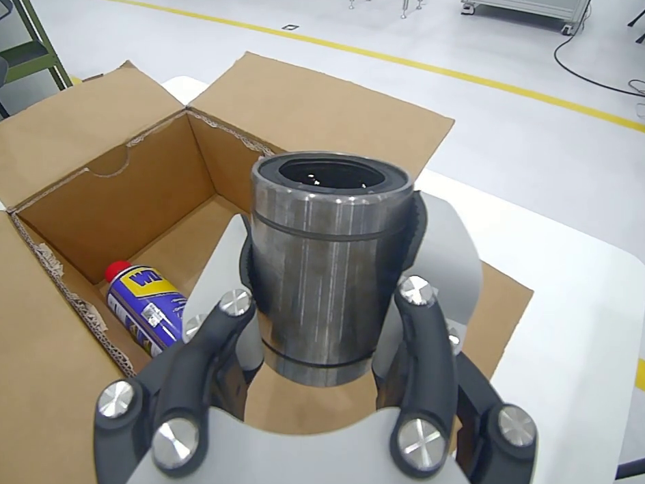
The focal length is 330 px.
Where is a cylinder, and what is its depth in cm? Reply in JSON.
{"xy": [325, 274], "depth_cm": 9.0}
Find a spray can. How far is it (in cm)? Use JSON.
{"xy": [145, 305], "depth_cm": 34.0}
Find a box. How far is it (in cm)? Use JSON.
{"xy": [59, 158], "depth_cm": 35.5}
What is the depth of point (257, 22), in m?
2.983
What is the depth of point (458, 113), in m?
1.808
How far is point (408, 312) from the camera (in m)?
0.078
